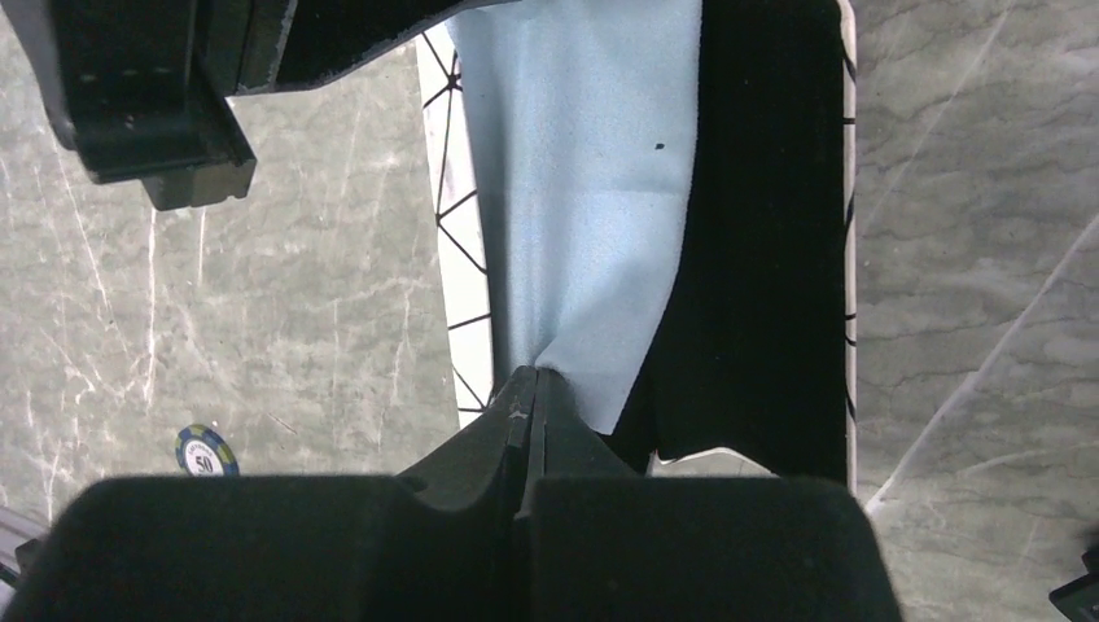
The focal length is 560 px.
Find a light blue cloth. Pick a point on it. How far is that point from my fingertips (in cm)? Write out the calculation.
Where the fingertips would meet: pixel (537, 379), depth ~ 14.9 cm
Light blue cloth: pixel (578, 65), depth ~ 13.9 cm
Ahead = object depth - fingertip depth = 13.9 - 14.9 = -1.0 cm
Right of the fingertips ~ 1.0 cm
Down from the fingertips ~ -7.9 cm
Straight-line distance = sqrt(ahead**2 + right**2 + down**2) = sqrt((-1.0)**2 + 1.0**2 + (-7.9)**2) = 8.0 cm
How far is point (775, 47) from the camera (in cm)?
13.0
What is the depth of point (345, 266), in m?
0.205
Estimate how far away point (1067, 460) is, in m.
0.134
